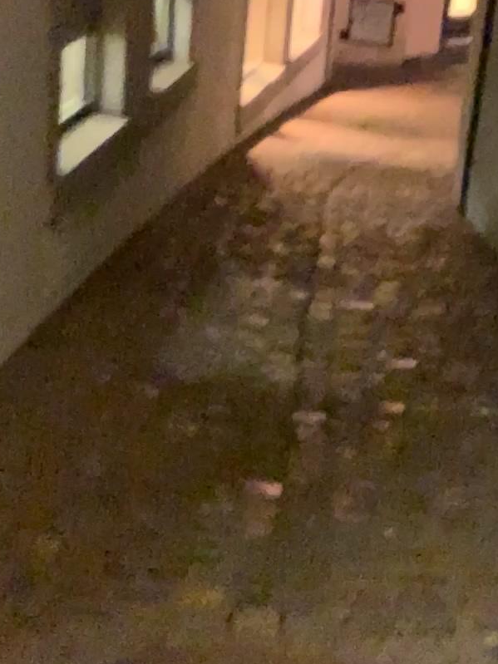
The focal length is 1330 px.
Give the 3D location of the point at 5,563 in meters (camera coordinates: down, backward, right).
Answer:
(0.46, -2.79, -0.49)

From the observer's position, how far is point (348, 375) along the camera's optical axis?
4103 millimetres

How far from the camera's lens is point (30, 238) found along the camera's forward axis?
4059mm

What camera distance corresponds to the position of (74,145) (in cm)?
457

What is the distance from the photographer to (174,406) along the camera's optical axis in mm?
3725

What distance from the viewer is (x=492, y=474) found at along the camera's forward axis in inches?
134

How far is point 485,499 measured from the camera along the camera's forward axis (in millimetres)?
3264

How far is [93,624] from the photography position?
261 centimetres

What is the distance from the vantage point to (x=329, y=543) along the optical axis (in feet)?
9.88

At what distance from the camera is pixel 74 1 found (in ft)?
14.8
